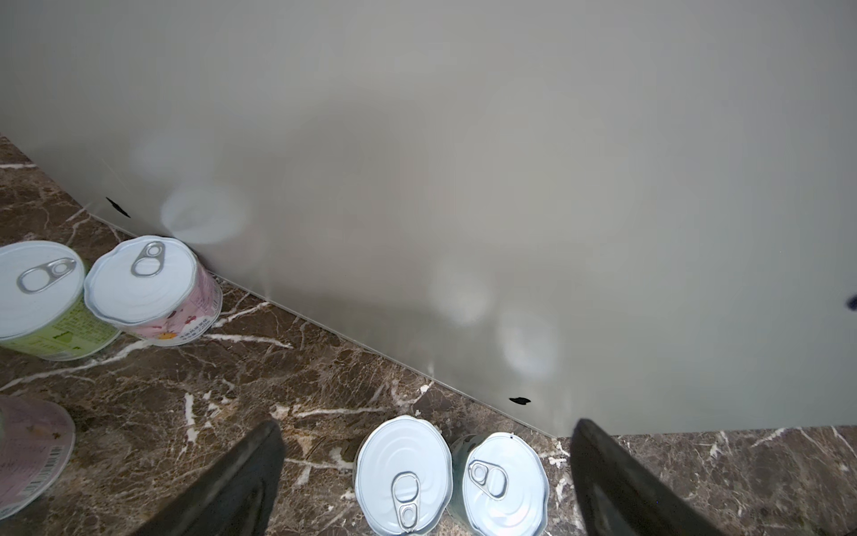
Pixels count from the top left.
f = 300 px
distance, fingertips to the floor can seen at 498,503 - 0.19 meters
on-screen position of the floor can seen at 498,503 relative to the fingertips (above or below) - below
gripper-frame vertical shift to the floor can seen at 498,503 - 0.17 meters down
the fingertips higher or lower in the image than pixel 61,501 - higher
